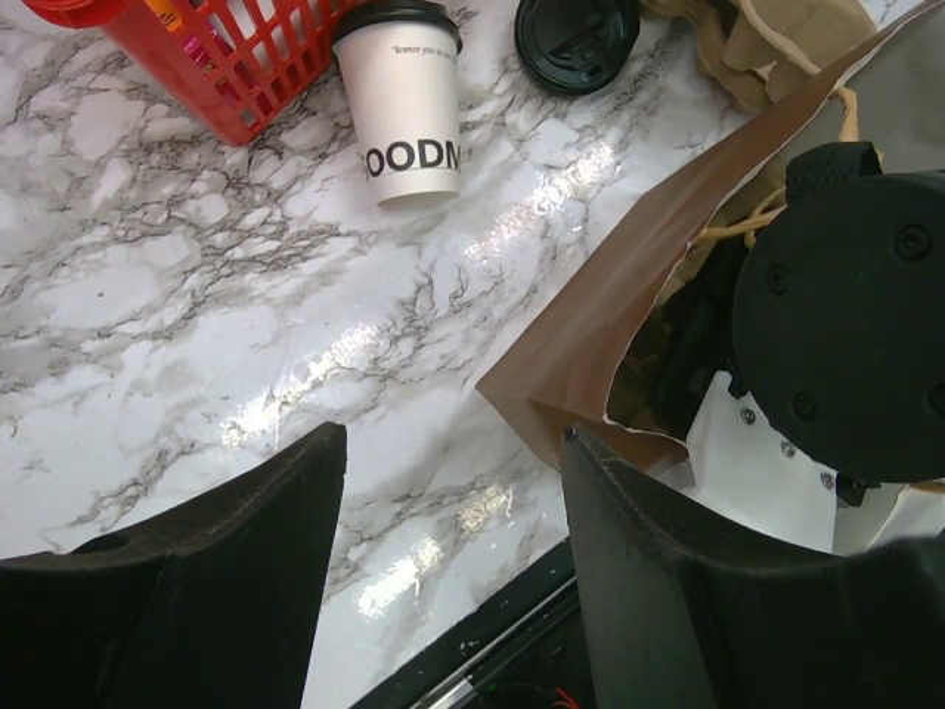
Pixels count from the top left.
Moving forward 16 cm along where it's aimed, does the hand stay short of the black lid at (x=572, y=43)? yes
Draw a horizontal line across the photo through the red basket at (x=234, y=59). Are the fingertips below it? yes
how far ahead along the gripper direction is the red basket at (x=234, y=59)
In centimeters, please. ~25.2 cm
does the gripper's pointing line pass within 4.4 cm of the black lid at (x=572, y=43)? no
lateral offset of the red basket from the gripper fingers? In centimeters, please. left: 12.9 cm
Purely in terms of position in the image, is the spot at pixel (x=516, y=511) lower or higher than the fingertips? lower
